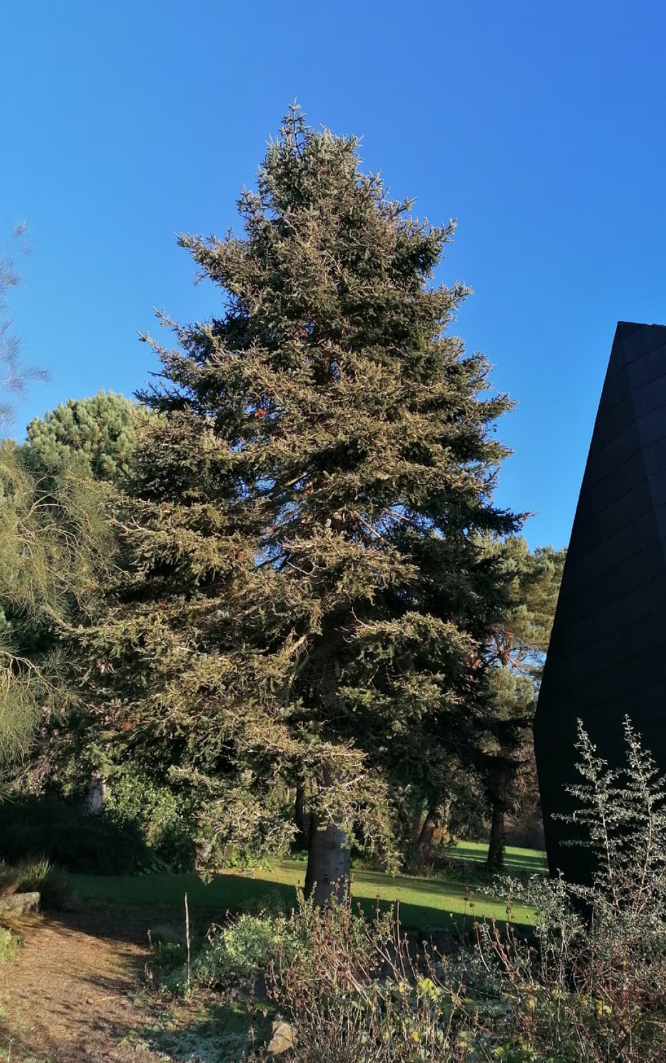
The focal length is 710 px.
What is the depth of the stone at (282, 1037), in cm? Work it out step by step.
Edges: (279, 1019), (279, 1055)
Actual size ≈ 22.9 cm
Apparent size = 1055 − 1019 = 36 px
Depth = focal length × actual size ÷ apparent size = 710 × 22.9 ÷ 36 = 451.6 cm
